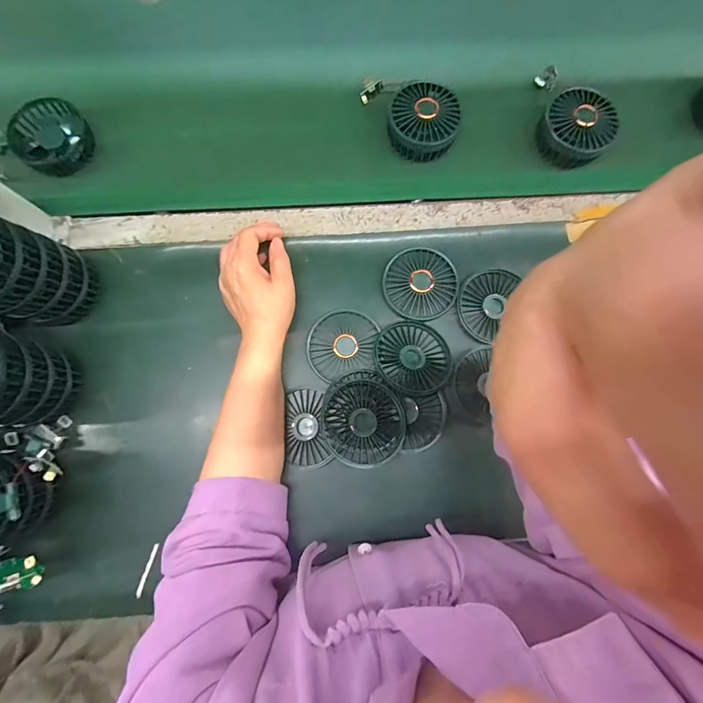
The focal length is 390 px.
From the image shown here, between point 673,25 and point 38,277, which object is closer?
point 38,277

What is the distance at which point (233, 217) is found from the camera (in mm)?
457

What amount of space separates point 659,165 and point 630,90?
0.337 ft

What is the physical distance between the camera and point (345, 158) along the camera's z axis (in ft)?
2.300

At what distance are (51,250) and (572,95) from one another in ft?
1.920

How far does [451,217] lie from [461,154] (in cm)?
15.8

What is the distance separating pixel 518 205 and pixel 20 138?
0.598 metres

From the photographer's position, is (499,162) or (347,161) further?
(347,161)

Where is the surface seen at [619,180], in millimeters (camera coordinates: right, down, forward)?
(377, -240, 548)

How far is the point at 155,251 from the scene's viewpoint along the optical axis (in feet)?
1.496

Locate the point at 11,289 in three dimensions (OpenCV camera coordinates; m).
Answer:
(-0.304, -0.056, 0.348)

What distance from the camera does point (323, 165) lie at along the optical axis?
724mm

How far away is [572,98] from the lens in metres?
0.445

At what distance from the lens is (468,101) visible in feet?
1.695

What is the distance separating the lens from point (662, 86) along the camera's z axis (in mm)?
471

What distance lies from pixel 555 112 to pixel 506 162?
9.4 cm

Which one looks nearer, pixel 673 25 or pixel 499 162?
pixel 499 162

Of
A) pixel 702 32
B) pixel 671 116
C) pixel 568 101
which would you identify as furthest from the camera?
pixel 702 32

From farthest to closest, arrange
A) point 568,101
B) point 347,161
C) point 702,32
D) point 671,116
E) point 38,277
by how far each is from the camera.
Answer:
point 702,32, point 347,161, point 671,116, point 568,101, point 38,277

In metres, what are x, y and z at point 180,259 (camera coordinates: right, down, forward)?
(-0.200, -0.108, 0.456)

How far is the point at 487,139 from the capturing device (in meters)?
0.530

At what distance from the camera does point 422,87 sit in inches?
18.07

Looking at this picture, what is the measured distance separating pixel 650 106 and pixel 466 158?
225mm
